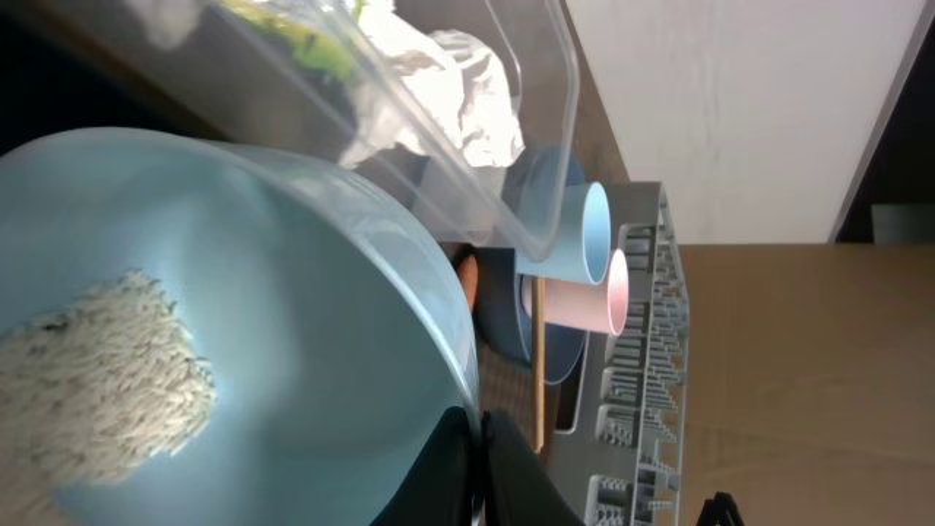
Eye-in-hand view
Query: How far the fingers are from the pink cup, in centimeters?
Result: 31.4
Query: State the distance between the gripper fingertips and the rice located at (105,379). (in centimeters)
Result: 10.7
